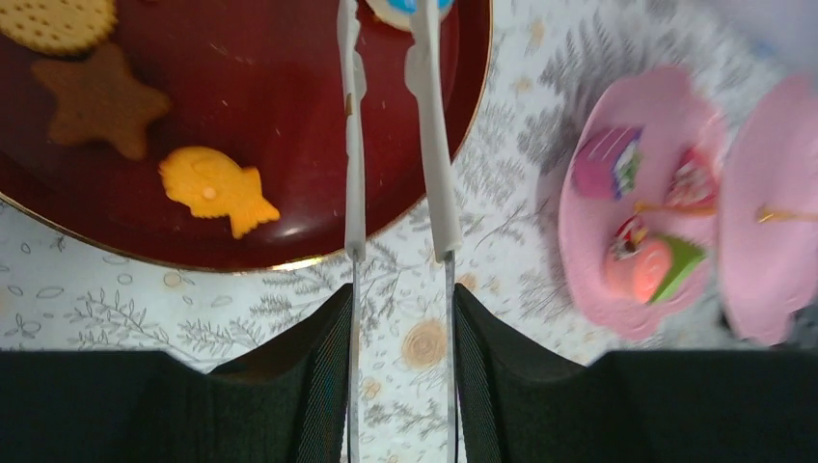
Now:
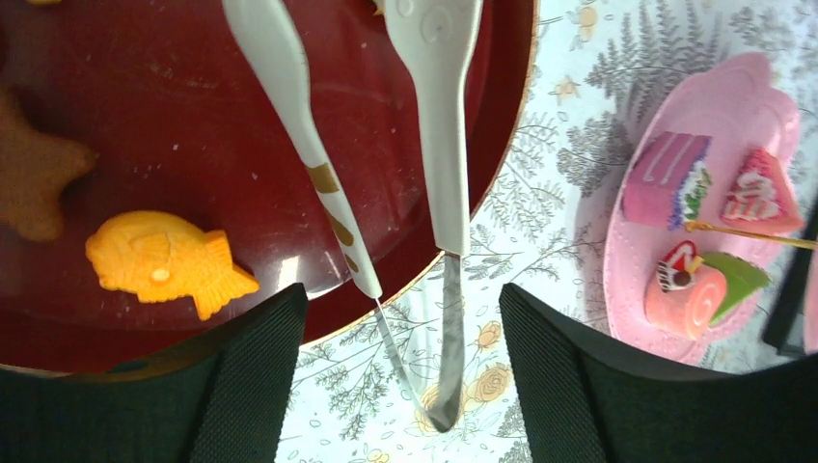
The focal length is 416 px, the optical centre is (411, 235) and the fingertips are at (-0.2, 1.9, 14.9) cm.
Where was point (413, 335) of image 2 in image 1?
[400, 277]
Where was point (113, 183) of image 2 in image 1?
[179, 127]
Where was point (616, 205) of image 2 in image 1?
[567, 181]
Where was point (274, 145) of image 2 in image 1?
[294, 110]
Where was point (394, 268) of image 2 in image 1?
[384, 212]
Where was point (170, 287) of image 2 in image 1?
[215, 204]
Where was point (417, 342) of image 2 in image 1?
[403, 284]
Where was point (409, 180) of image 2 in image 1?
[396, 146]
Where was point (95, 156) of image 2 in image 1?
[170, 104]
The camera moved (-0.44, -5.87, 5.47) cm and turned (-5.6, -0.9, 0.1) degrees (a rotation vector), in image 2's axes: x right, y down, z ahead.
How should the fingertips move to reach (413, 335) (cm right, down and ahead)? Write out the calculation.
In image 1: (400, 277)
Lens distortion: small
Without the rotation = (400, 277) rotated by (5.6, 0.9, -0.1) degrees = (407, 236)
Parallax in y = 236 - 335 = -99 px
Pixels from centre = 236 - 235 = 1 px
Depth = (focal length * move down - pixels from centre * move ahead) / parallax = (416 * (-5.87) - 1 * 5.47) / (-99) = (-2441.92 - 5.47) / (-99) = -2447.39 / (-99) = 24.7 cm
Right of the camera = (x - centre x) * depth / focal length = (413 - 411) * 24.7 / 416 = 0.1 cm
Down from the camera = (y - centre y) * depth / focal length = (335 - 235) * 24.7 / 416 = 5.9 cm
Offset = (right, down, depth) - fingertips = (0.1, 5.9, 24.7) - (-0.2, 1.9, 14.9) = (0.3, 4.0, 9.8) cm
Between the fingers? no
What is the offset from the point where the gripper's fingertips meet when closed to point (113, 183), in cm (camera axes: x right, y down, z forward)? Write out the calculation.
In image 1: (179, 127)
Lens distortion: small
Without the rotation = (179, 127) rotated by (5.6, 0.9, -0.1) degrees = (180, 84)
Parallax in y = 84 - 183 = -99 px
Pixels from centre = 84 - 235 = -151 px
Depth = (focal length * move down - pixels from centre * move ahead) / parallax = (416 * (-5.87) - (-151) * 5.47) / (-99) = (-2441.92 - (-825.97)) / (-99) = -1615.95 / (-99) = 16.3 cm
Right of the camera = (x - centre x) * depth / focal length = (113 - 411) * 16.3 / 416 = -11.7 cm
Down from the camera = (y - centre y) * depth / focal length = (183 - 235) * 16.3 / 416 = -2.0 cm
Offset = (right, down, depth) - fingertips = (-11.7, -2.0, 16.3) - (-0.2, 1.9, 14.9) = (-11.5, -3.9, 1.4) cm
Between the fingers? no
